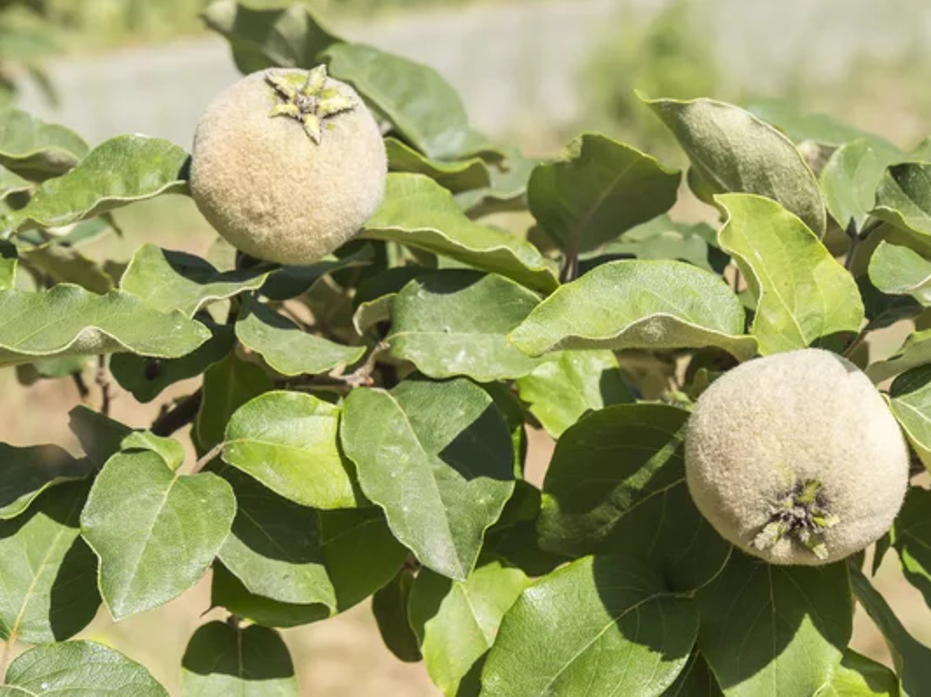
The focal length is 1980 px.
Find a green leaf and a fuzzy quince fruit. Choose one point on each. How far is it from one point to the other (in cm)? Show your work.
Green leaf: pixel (638, 311), depth: about 60.4 cm
Fuzzy quince fruit: pixel (797, 458), depth: about 57.1 cm
Gap in the image plane: about 6.2 cm
Depth gap = 60.4 - 57.1 = 3.3 cm
Distance = sqrt(gap in the image plane^2 + depth gap^2) = sqrt(6.2^2 + 3.3^2) = 7.0 cm
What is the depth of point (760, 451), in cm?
57.2
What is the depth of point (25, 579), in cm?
63.4
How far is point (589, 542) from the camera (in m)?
0.649
